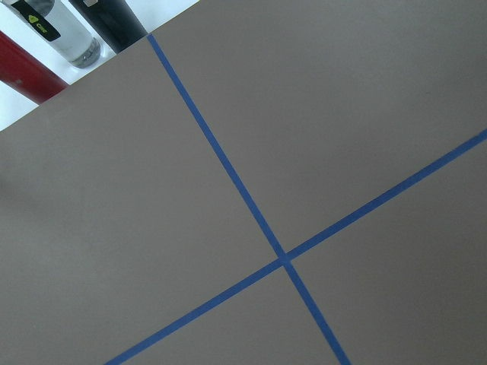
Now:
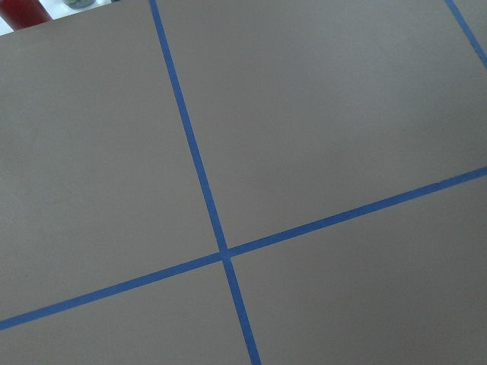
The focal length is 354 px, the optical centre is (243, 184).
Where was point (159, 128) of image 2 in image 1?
[191, 157]
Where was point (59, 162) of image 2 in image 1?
[110, 212]
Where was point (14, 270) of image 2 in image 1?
[96, 320]
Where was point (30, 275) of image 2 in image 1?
[112, 321]
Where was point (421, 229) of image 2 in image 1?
[472, 186]
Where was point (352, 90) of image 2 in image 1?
[365, 68]
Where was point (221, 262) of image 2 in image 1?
[282, 268]
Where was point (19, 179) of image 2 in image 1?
[79, 236]
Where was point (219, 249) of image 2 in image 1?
[277, 256]
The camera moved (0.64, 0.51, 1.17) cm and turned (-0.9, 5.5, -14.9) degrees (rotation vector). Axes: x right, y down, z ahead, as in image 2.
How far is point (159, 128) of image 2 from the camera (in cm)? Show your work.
Same point in image 1: (191, 157)
Lens distortion: small
Without the rotation = (191, 157) rotated by (0.9, -5.5, 14.9) degrees = (166, 134)
Disparity in x = 166 − 159 = 7 px, too small to triangulate
Depth ≈ 45.6 cm
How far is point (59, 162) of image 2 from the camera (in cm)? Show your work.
Same point in image 1: (110, 212)
Lens distortion: small
Without the rotation = (110, 212) rotated by (0.9, -5.5, 14.9) degrees = (68, 166)
Disparity in x = 68 − 59 = 9 px, too small to triangulate
Depth ≈ 44.8 cm
